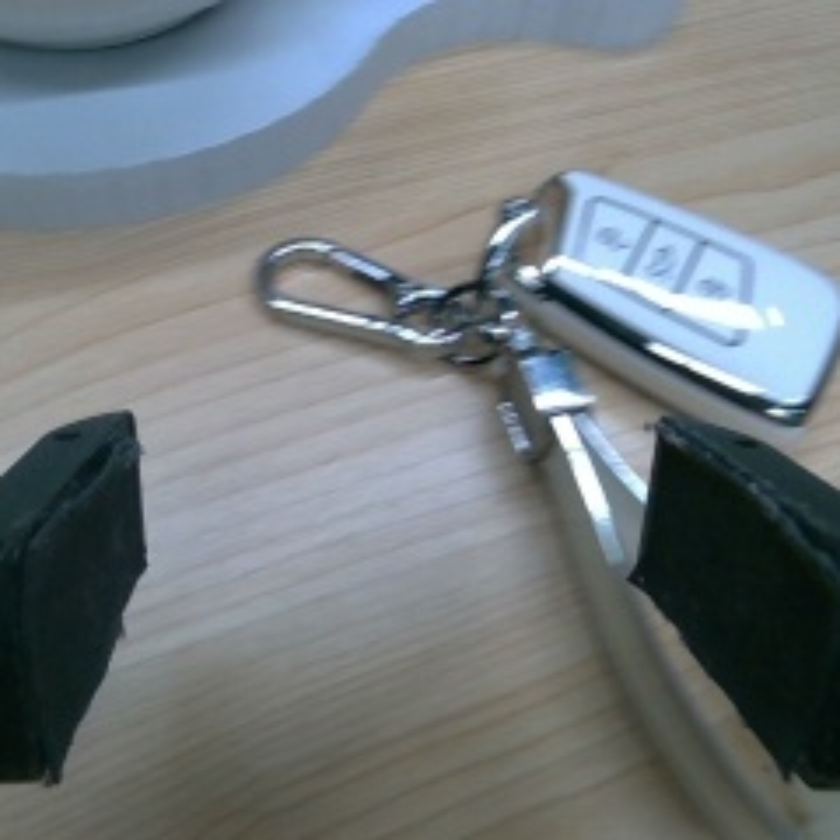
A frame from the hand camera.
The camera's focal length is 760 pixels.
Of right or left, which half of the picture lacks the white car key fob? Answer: Left
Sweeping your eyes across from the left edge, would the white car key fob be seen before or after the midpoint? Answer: After
